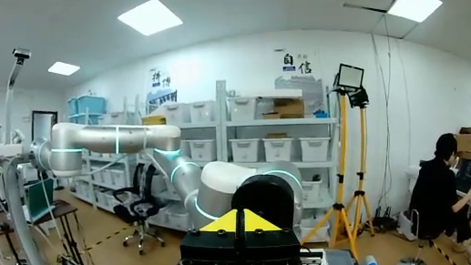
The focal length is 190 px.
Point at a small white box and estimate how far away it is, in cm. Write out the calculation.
Pixel: (244, 147)
Edges: (232, 150), (258, 150)
Size in the image = 258 − 232 = 26 px
Real size ≈ 25.1 cm
Depth = focal length × real size ÷ size in the image = 190 × 25.1 ÷ 26 = 183.4 cm
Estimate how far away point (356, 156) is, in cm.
203.8
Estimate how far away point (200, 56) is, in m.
2.52
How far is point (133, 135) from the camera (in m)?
0.59
